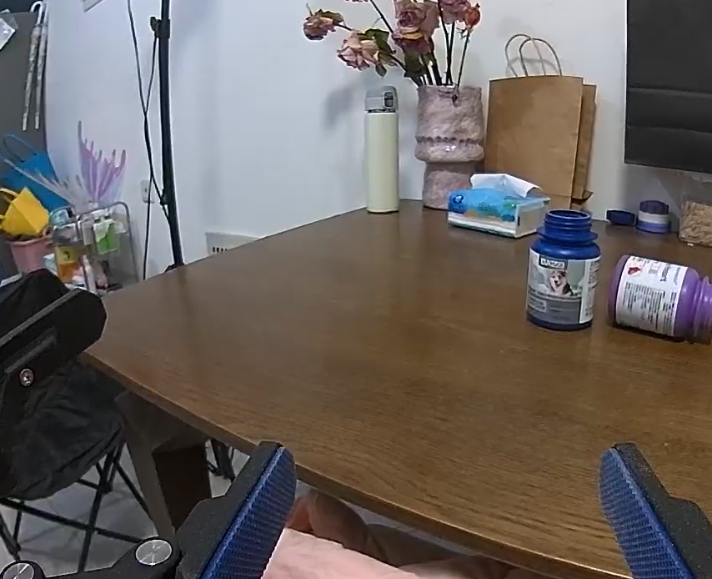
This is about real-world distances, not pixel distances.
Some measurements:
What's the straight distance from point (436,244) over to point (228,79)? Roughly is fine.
approx. 99 cm

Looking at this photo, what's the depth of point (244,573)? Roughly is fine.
approx. 8 cm

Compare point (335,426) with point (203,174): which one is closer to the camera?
point (335,426)

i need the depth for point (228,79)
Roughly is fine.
approx. 139 cm

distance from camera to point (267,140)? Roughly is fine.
approx. 136 cm

